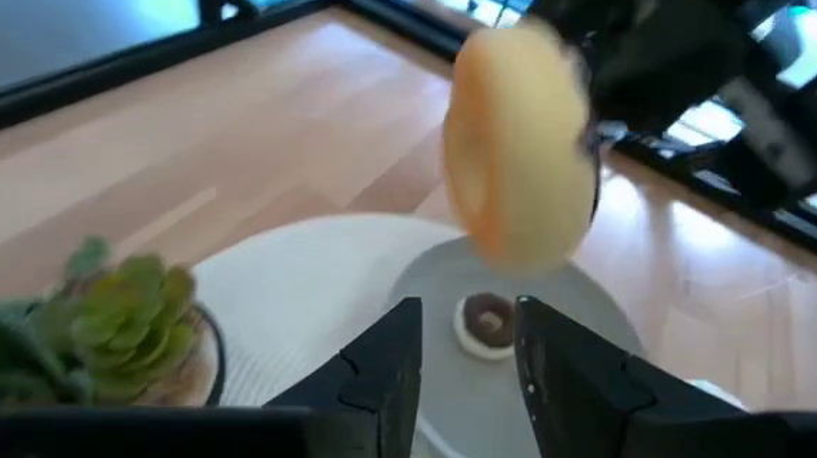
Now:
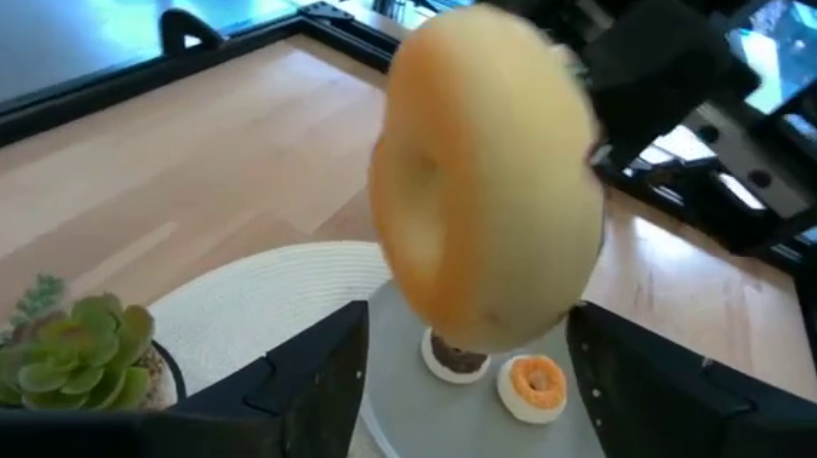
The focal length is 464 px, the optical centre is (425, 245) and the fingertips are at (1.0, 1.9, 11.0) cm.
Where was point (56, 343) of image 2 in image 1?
[104, 299]
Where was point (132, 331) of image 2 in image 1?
[174, 291]
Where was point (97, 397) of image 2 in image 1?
[143, 351]
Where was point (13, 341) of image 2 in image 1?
[64, 295]
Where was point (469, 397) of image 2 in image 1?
[502, 375]
